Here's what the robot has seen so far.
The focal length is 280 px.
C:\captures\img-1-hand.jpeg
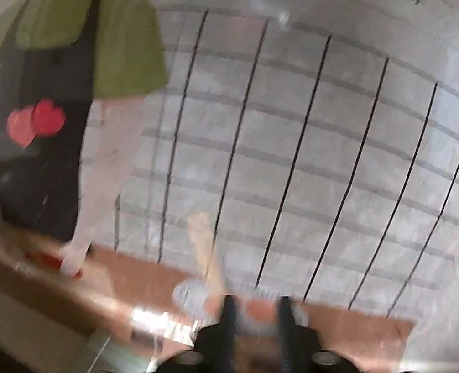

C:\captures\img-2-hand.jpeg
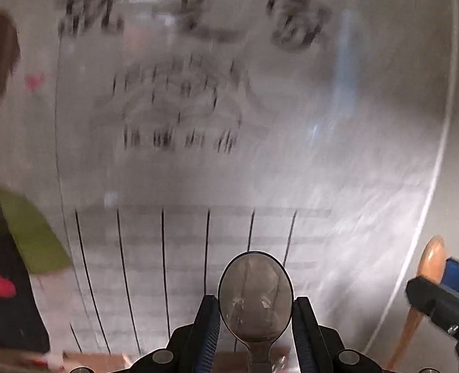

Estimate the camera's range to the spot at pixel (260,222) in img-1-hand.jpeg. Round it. 0.19 m
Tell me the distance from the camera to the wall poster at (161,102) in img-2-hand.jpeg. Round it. 0.21 m
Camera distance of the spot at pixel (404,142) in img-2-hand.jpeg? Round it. 0.26 m
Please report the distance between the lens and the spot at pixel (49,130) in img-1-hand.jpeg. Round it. 0.19 m
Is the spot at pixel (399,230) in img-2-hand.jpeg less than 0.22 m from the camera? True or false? false
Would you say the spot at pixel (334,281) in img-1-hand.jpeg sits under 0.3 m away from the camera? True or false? true
